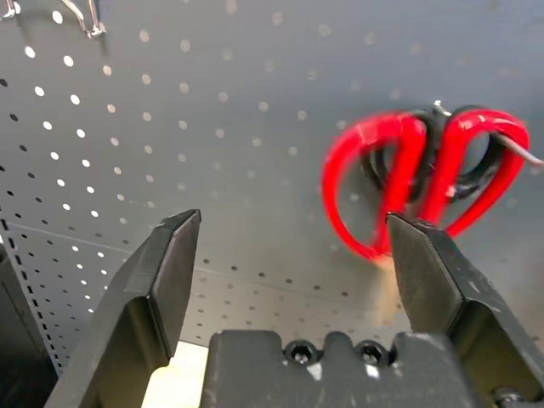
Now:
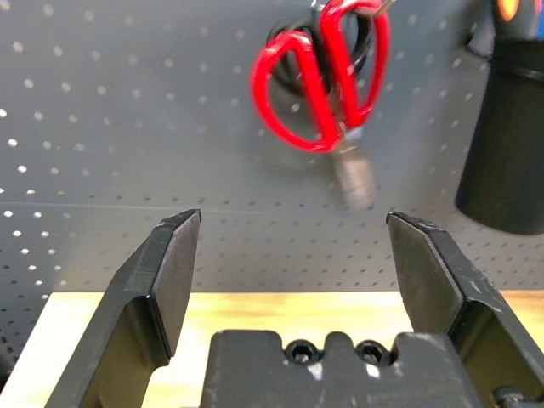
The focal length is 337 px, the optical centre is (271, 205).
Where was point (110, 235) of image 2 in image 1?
hidden
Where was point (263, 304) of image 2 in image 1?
hidden
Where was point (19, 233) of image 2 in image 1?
[81, 266]
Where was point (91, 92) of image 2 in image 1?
[169, 157]
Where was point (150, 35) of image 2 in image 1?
[240, 112]
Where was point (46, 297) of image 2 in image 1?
hidden
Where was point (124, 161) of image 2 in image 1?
hidden
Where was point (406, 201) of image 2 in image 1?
hidden
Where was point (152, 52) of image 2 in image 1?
[239, 129]
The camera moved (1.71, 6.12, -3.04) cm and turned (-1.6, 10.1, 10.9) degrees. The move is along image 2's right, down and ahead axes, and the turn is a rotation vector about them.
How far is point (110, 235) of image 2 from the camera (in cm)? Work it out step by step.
Match in image 1: hidden, so can't triangulate
Depth by eye ≈ 32.5 cm
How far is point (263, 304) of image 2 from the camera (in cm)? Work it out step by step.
Match in image 1: hidden, so can't triangulate
Depth by eye ≈ 39.4 cm
